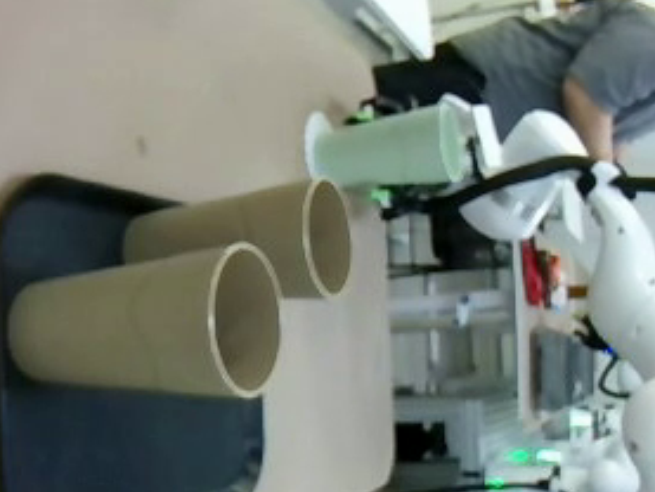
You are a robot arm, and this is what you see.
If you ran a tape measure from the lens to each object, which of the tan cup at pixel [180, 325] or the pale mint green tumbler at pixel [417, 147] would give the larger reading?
The pale mint green tumbler.
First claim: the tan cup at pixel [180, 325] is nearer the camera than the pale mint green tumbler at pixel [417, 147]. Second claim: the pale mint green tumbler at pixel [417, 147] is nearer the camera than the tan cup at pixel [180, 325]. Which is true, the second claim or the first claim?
The first claim.
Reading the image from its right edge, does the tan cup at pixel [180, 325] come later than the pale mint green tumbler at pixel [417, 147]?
Yes.
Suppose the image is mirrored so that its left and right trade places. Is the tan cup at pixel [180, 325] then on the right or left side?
Right.
